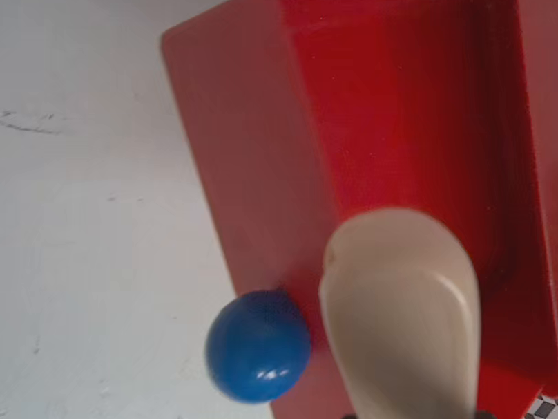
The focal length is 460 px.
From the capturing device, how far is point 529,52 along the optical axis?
165mm

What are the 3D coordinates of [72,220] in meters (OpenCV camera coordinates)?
(-0.113, 0.004, 0.298)

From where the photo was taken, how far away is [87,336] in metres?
0.31

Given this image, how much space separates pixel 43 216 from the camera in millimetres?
290

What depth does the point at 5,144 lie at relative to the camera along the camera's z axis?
275mm

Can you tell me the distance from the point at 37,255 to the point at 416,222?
0.27 metres

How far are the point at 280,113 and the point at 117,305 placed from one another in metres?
0.24

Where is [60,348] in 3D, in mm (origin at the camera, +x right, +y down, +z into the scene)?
(-117, 70, 304)

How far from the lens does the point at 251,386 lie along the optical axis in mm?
141

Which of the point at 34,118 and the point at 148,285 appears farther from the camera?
the point at 148,285

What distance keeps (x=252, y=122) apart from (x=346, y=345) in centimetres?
7.0

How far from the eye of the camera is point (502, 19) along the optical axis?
0.541 feet

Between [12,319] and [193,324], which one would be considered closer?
[12,319]

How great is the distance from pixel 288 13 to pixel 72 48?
20.6cm

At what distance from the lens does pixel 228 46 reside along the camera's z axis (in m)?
0.12

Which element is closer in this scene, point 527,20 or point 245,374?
point 245,374

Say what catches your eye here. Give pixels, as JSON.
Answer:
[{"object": "peach fruit knife", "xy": [402, 310]}]

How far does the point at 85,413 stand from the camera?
0.32m
